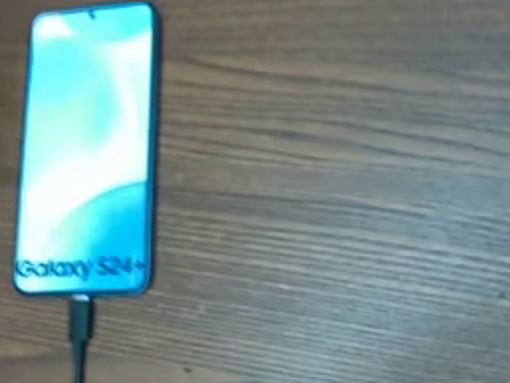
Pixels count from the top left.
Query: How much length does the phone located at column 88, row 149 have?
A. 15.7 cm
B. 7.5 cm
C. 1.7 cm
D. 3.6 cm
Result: A
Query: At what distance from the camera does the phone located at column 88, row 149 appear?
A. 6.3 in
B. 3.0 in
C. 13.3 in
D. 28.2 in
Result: C
